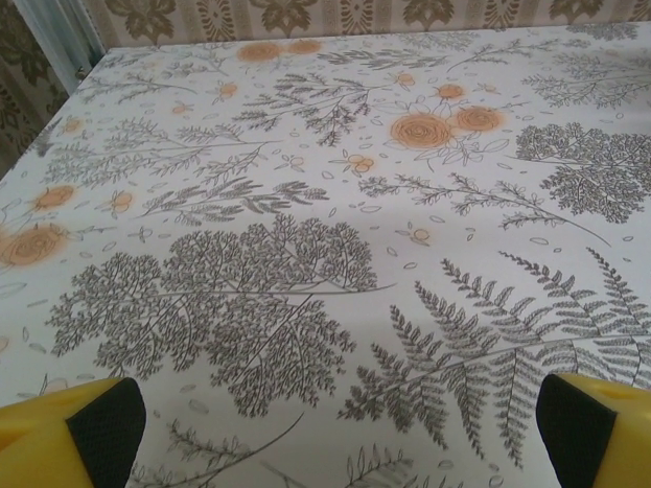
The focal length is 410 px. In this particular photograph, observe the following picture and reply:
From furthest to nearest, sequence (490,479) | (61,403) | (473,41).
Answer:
1. (473,41)
2. (490,479)
3. (61,403)

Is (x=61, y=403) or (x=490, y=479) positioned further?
(x=490, y=479)

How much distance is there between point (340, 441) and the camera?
149 mm

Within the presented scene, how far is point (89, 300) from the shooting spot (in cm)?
19.8

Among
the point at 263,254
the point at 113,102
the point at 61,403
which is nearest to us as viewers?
the point at 61,403

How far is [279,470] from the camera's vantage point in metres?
0.14

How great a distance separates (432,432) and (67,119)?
329 mm

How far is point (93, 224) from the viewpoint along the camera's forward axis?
233mm

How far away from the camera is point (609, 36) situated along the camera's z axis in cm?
34.2

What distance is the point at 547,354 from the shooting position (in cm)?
16.4

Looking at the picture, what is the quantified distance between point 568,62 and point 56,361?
0.39 m

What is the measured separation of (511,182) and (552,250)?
0.05 metres

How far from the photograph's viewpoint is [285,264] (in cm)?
20.4

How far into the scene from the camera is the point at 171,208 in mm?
237

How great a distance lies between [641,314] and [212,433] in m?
0.19

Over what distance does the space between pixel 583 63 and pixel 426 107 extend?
0.463ft

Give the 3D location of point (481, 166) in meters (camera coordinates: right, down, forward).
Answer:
(0.094, -0.046, 0.243)

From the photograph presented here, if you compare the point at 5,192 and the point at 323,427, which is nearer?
the point at 323,427

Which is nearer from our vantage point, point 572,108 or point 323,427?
point 323,427

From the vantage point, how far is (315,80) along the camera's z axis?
323mm

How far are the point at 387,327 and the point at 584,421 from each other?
104 mm

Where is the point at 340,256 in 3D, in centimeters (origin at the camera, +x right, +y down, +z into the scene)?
(0.7, 0.6, 20.5)

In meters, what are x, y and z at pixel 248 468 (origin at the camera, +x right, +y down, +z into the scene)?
(-0.028, 0.081, 0.145)
